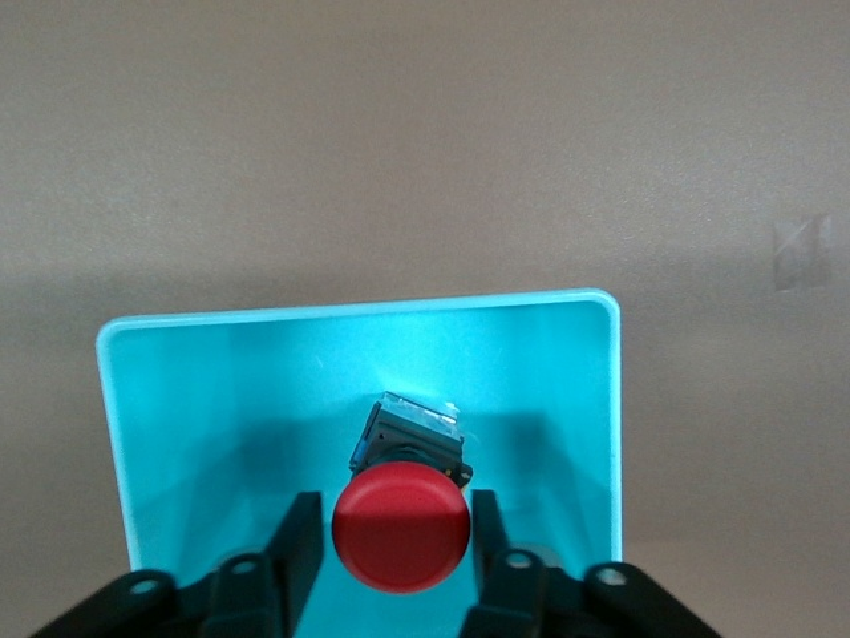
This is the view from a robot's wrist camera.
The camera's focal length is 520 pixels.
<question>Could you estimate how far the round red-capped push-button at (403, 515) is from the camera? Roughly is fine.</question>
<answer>15 cm.</answer>
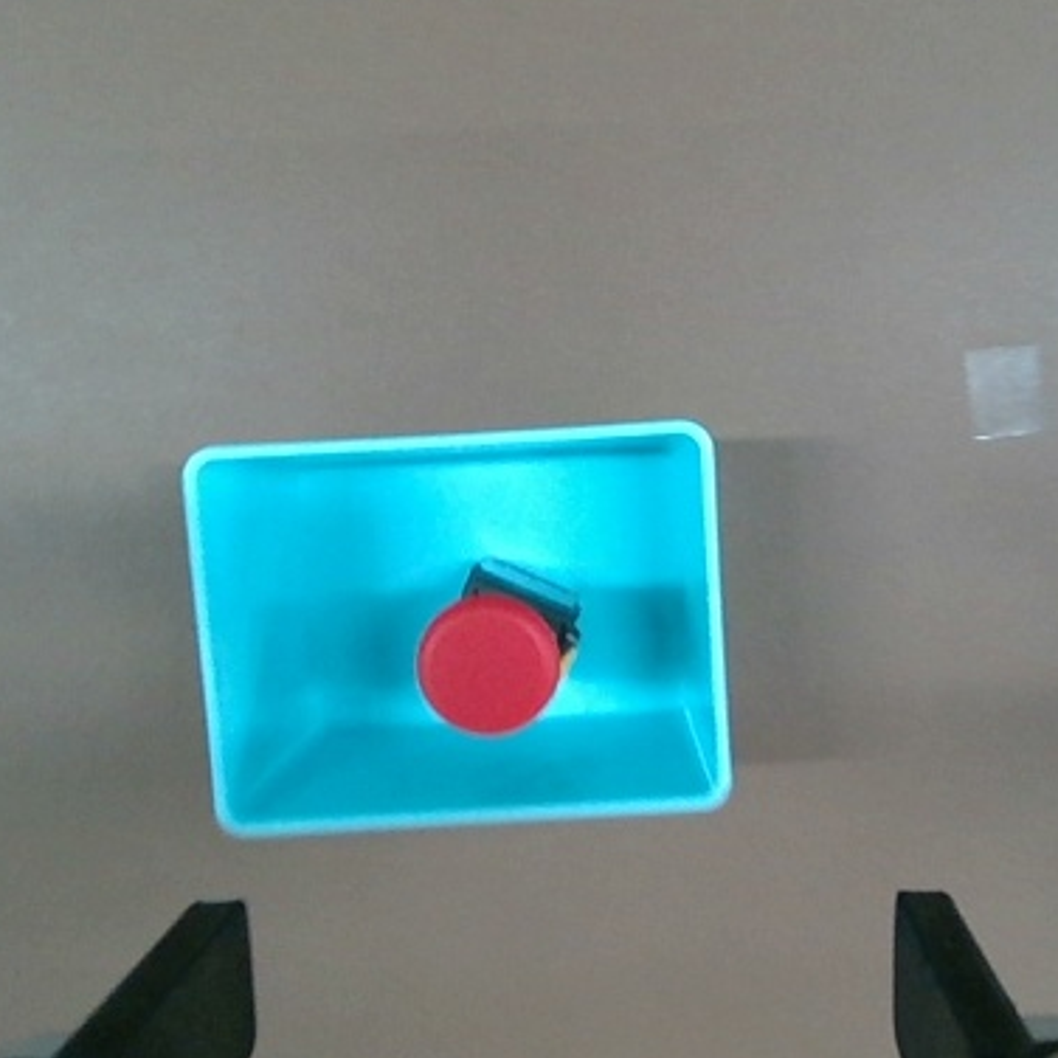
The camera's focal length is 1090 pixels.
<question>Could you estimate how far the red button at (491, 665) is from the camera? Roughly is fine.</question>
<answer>29 cm.</answer>
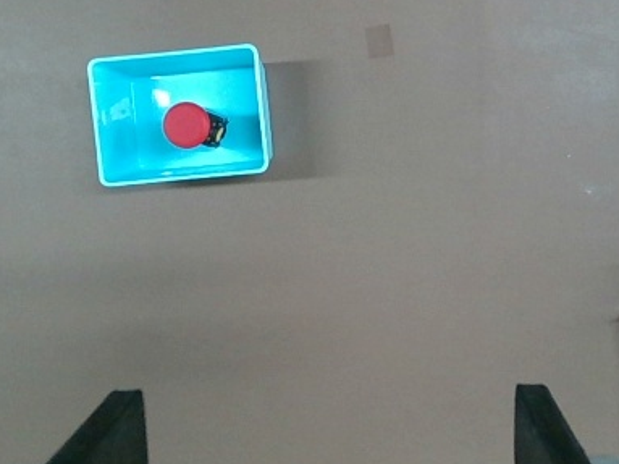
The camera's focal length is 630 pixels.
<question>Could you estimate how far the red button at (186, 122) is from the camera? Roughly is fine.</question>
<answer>52 cm.</answer>
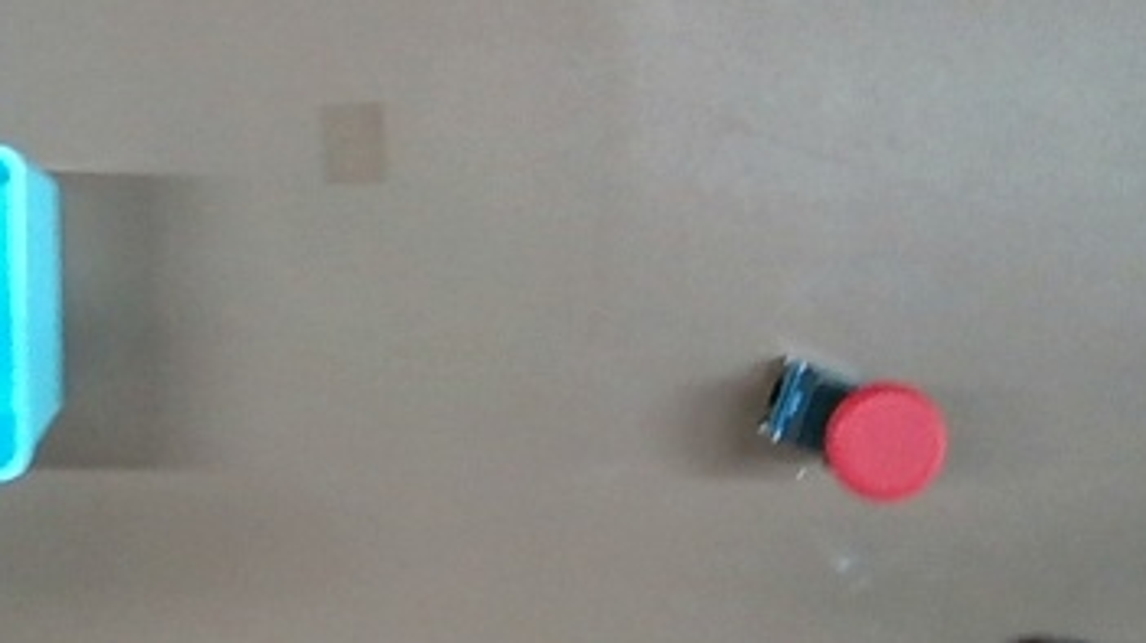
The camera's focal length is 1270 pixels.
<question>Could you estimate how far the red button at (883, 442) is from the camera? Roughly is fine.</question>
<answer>41 cm.</answer>
